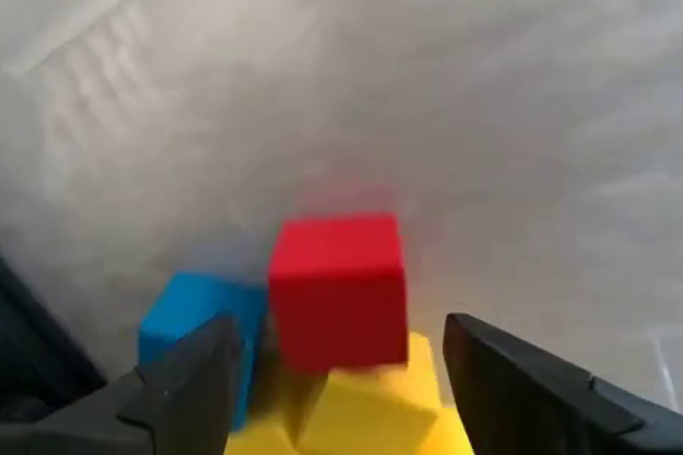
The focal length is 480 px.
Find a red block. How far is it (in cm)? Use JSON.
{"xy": [337, 269], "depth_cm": 10.6}
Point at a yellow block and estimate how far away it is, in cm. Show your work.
Position in the image: (374, 408)
Edges: (326, 381), (436, 417)
Span in pixels = sqrt((436 - 326)^2 + (417 - 381)^2) = 116 px
Physical span ≈ 3.0 cm
Distance from the camera = focal length * physical span / span in pixels = 480 * 3.0 / 116 = 12.4 cm
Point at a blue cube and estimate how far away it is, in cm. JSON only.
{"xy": [198, 295], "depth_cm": 13.7}
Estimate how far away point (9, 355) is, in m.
0.149
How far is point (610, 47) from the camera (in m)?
0.105
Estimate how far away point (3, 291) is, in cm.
15.1
